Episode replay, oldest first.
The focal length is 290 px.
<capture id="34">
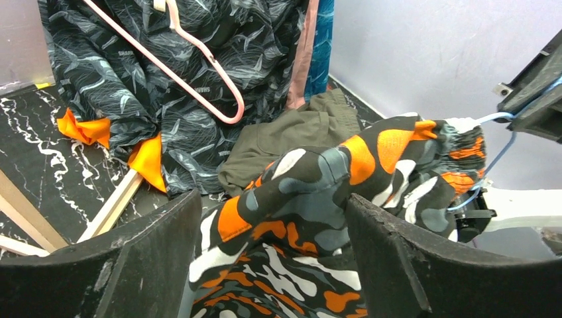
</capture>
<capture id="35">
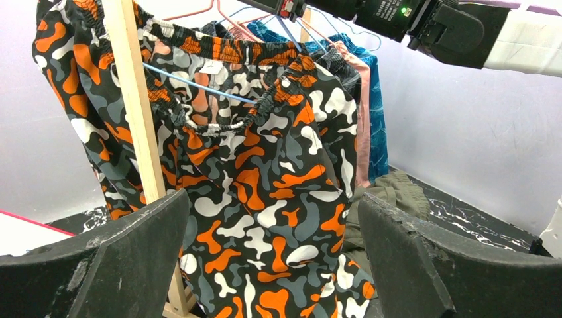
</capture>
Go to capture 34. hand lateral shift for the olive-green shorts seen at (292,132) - right: 3.4 centimetres
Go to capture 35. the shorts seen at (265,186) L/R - left
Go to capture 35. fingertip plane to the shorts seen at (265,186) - 12.7 centimetres
